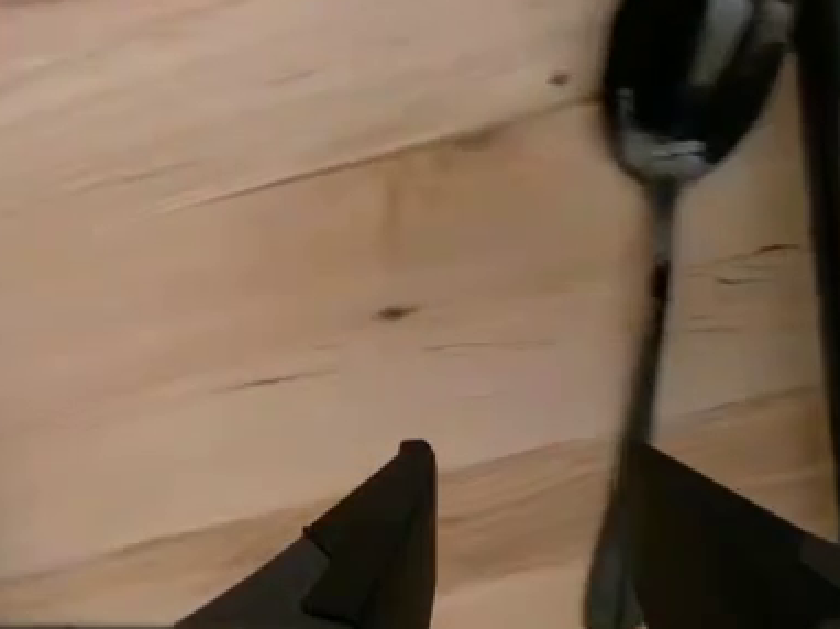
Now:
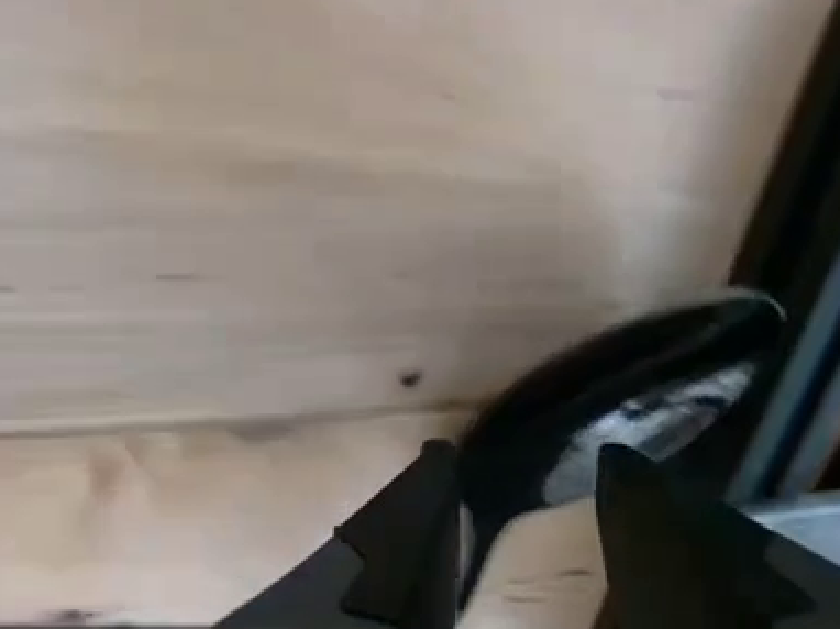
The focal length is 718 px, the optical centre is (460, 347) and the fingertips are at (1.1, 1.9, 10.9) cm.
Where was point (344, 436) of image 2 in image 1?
[526, 138]
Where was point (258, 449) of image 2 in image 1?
[476, 157]
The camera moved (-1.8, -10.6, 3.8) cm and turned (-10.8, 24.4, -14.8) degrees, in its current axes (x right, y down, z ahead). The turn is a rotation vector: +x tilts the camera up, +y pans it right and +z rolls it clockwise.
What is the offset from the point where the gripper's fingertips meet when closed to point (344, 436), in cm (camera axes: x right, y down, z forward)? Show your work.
In image 1: (526, 138)
Lens distortion: small
Corrected for the turn = (526, 138) rotated by (10.8, -24.4, 14.8) degrees = (285, -46)
Shift in y = -46 − 436 = -482 px
Pixels from centre = -46 − 347 = -393 px
Depth = (focal length × move down − pixels from centre × move ahead) ÷ shift = (718 × (-10.6) − (-393) × 3.8) ÷ (-482) = (-7610.8 − (-1493.4)) ÷ (-482) = -6117.4 ÷ (-482) = 12.7 cm
Right of the camera = (x − centre x) × depth ÷ focal length = (344 − 460) × 12.7 ÷ 718 = -2.1 cm
Down from the camera = (y − centre y) × depth ÷ focal length = (436 − 347) × 12.7 ÷ 718 = 1.6 cm
From the fingertips = (right, down, depth) − fingertips = (-2.1, 1.6, 12.7) − (1.1, 1.9, 10.9) = (-3.2, -0.3, 1.8) cm
If I closed now, would that point be between the fingertips? no
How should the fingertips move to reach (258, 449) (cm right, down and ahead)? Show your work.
In image 1: (476, 157)
Lens distortion: small
Corrected for the turn = (476, 157) rotated by (10.8, -24.4, 14.8) degrees = (223, -49)
Shift in y = -49 − 449 = -498 px
Pixels from centre = -49 − 347 = -396 px
Depth = (focal length × move down − pixels from centre × move ahead) ÷ shift = (718 × (-10.6) − (-396) × 3.8) ÷ (-498) = (-7610.8 − (-1504.8)) ÷ (-498) = -6106 ÷ (-498) = 12.3 cm
Right of the camera = (x − centre x) × depth ÷ focal length = (258 − 460) × 12.3 ÷ 718 = -3.5 cm
Down from the camera = (y − centre y) × depth ÷ focal length = (449 − 347) × 12.3 ÷ 718 = 1.7 cm
From the fingertips = (right, down, depth) − fingertips = (-3.5, 1.7, 12.3) − (1.1, 1.9, 10.9) = (-4.6, -0.2, 1.4) cm
If I closed now, would that point be between the fingertips? maybe
